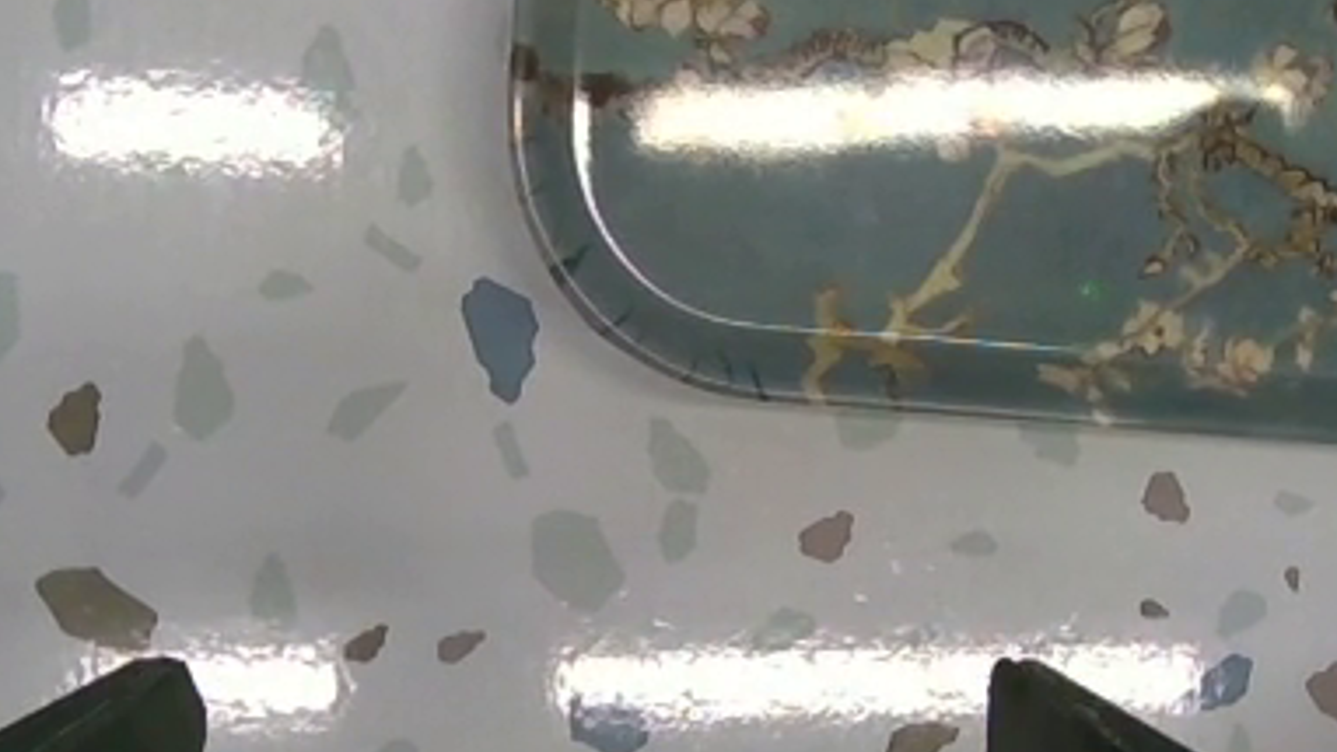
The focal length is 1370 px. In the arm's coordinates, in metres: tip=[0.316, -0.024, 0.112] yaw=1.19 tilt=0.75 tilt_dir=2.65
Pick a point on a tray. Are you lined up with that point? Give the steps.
Tray: at (1027, 29)
Going straight down, the gripper lands at: (551, 543)
Offset right in the image ≈ 0.083 m
Offset up in the image ≈ 0.091 m
Image right, in the arm's axes = (cos(yaw), sin(yaw)) = (cos(1.19), sin(1.19)) = (0.372, 0.928)
Image up, in the arm's axes = (-sin(yaw), cos(yaw)) = (-0.928, 0.372)
Move = offset right × image right + offset up × image up = 0.083 × (0.372, 0.928) + 0.091 × (-0.928, 0.372) = (-0.054, 0.111) m
New position = tip + move = (0.316, -0.024) + (-0.054, 0.111) = (0.262, 0.087) m
Distance to move = √((-0.054)² + 0.111²) = 0.123 m
Lined up (within 0.02 m)? 0.123 ≥ 0.02, so no
